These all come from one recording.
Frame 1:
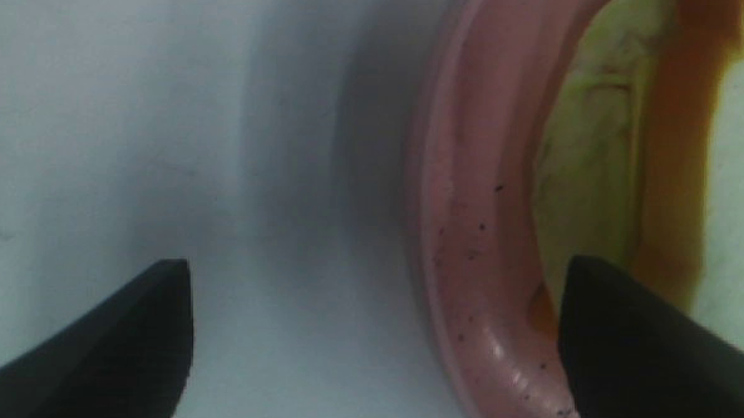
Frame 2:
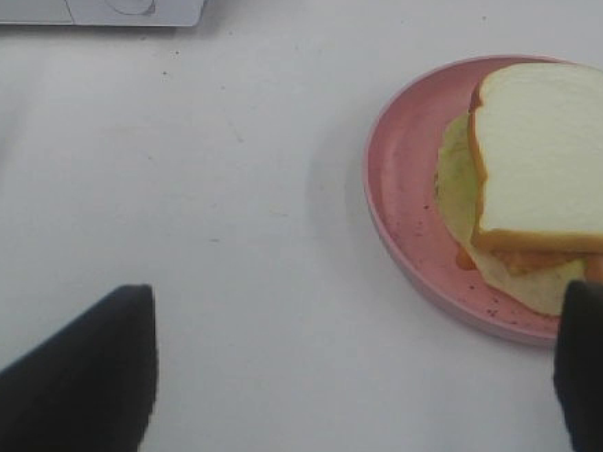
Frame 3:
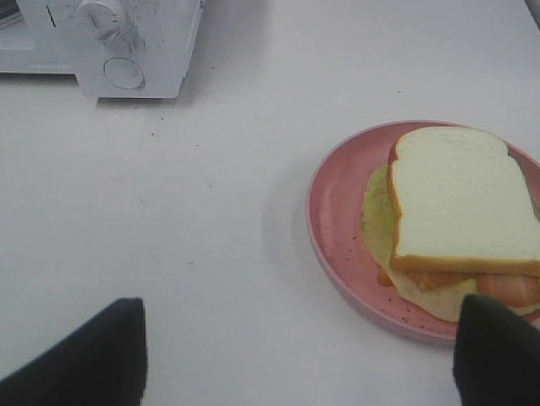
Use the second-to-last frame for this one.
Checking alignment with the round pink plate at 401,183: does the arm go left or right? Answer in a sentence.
The lateral correction needed for the round pink plate at 401,183 is to the right.
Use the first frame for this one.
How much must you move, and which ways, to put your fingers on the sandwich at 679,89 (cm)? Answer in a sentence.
The three-part move needed to put the fingertips on the sandwich at 679,89 is 7.6 cm right, 2.8 cm up and 4.9 cm forward.
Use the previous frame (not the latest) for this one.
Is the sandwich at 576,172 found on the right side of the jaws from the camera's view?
Yep
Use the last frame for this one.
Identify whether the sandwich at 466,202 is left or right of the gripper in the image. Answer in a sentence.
To grasp the sandwich at 466,202, the jaws have to slide right.
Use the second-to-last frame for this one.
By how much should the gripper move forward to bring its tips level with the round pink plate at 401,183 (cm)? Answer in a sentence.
Along the tool axis, the round pink plate at 401,183 sits beyond the tool tip by 29.6 cm.
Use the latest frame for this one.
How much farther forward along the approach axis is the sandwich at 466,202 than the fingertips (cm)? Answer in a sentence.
The sandwich at 466,202 lies ahead of the gripper tips, along the gripper axis, by 25.9 cm.
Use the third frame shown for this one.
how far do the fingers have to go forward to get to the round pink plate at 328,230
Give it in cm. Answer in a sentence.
Ignoring sideways offset, the round pink plate at 328,230 is ahead of the fingertips along the gripper's pointing direction by 28.5 cm.
